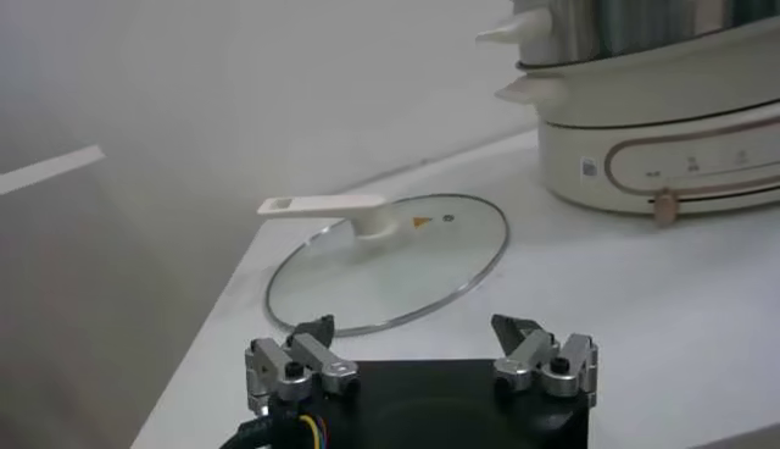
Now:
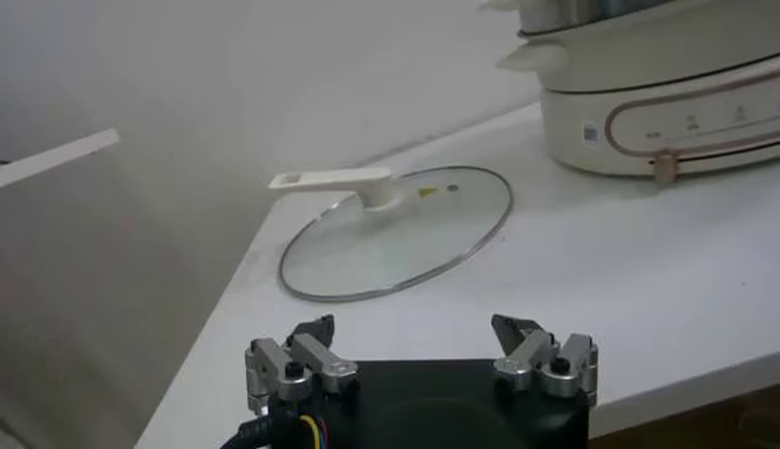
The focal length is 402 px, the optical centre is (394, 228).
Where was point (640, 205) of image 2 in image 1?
[640, 244]
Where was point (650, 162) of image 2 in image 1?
[649, 201]
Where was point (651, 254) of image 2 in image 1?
[654, 298]
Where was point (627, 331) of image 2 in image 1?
[634, 383]
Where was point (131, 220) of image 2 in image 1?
[111, 237]
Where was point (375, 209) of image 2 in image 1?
[368, 237]
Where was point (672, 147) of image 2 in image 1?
[672, 186]
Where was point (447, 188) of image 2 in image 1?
[443, 218]
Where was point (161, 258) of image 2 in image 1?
[142, 277]
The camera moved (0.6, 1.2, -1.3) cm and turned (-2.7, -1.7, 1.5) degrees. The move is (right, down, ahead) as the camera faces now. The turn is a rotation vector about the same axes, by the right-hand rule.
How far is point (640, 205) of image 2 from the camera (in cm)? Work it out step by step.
Same point in image 1: (640, 244)
Lens distortion: small
Corrected for the turn = (640, 244) rotated by (2.7, 1.7, -1.5) degrees = (657, 218)
Shift in x = 657 - 640 = 17 px
Pixels from centre = 657 - 394 = 263 px
Depth = (focal length * move right - pixels from centre * move ahead) / shift = (402 * 0.6 - 263 * (-1.3)) / 17 = (241.2 - (-341.9)) / 17 = 583.1 / 17 = 34.3 cm
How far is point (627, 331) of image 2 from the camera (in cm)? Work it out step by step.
Same point in image 1: (634, 383)
Lens distortion: small
Corrected for the turn = (634, 383) rotated by (2.7, 1.7, -1.5) degrees = (650, 358)
Shift in y = 358 - 331 = 27 px
Pixels from centre = 358 - 228 = 130 px
Depth = (focal length * move down - pixels from centre * move ahead) / shift = (402 * 1.2 - 130 * (-1.3)) / 27 = (482.4 - (-169)) / 27 = 651.4 / 27 = 24.1 cm
